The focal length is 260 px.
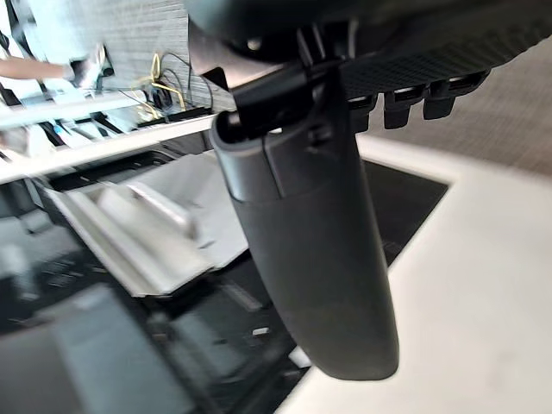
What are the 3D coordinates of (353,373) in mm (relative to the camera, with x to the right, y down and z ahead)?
(21, 48, 76)

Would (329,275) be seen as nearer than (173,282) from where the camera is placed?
Yes

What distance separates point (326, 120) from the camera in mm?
44

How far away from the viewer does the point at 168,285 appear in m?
0.264

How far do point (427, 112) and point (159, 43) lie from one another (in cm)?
117.5

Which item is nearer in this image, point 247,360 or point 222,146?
point 222,146

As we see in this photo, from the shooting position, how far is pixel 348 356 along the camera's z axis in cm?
6.9

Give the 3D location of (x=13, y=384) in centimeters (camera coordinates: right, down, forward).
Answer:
(-18.5, 12.0, 16.9)

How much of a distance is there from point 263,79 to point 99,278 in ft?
0.962

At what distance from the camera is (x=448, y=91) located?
94mm

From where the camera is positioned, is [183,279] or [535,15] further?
[183,279]

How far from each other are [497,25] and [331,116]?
0.110ft

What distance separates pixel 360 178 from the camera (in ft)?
0.164

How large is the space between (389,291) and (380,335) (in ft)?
0.038

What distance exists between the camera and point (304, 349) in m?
0.072

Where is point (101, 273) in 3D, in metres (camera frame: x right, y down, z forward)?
(-0.184, 0.066, 0.264)

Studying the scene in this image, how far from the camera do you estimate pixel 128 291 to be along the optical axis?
0.828ft

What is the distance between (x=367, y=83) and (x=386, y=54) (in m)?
0.011

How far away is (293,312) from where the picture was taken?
0.206 feet

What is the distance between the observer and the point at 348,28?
0.043 metres

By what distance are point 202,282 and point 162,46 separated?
3.486ft
